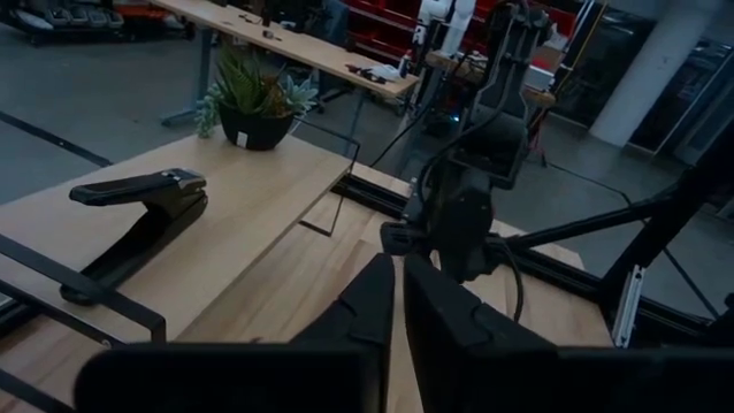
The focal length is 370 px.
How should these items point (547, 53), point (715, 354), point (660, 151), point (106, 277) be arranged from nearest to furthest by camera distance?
point (715, 354) < point (106, 277) < point (547, 53) < point (660, 151)

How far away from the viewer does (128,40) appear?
4336 millimetres

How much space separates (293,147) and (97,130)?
8.767ft

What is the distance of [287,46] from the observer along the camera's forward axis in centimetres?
255.0

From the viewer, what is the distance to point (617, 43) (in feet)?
15.678

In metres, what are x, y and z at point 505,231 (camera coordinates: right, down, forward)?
(0.322, 0.059, 0.862)

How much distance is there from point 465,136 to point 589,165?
5293 millimetres

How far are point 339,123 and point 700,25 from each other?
4408 millimetres

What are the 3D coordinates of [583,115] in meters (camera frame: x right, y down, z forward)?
(3.088, -1.294, 5.257)

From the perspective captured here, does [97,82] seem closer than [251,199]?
No

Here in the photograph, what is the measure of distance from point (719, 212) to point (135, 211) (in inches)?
259.12

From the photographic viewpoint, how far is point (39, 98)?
2.698 meters

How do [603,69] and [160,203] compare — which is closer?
[160,203]

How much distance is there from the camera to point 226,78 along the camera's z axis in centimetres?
46.6

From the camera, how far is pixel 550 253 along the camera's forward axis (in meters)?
0.844

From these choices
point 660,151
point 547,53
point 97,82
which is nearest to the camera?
point 547,53

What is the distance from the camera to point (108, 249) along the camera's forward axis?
299 mm

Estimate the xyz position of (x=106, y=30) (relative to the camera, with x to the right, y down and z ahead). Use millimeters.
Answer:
(-2876, -1942, 4106)

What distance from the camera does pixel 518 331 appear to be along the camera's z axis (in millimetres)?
63

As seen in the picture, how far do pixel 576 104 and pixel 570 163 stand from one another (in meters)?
1.078

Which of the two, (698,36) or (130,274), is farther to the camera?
(698,36)

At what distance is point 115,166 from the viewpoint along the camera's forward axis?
1.288 ft

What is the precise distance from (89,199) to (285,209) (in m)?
0.214
